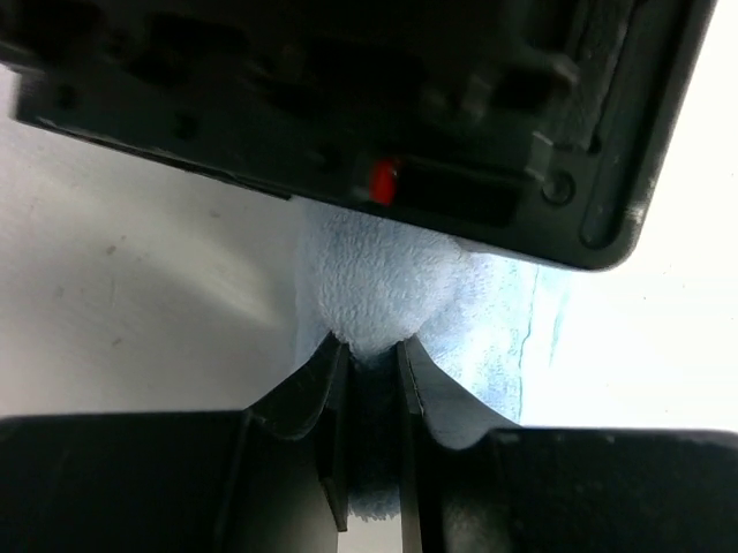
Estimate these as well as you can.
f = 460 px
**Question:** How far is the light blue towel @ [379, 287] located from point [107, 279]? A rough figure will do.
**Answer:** 99 mm

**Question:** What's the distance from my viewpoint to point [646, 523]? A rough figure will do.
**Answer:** 29 mm

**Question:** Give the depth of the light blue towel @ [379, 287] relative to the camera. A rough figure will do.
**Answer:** 118 mm

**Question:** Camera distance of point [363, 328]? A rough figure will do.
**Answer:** 123 mm

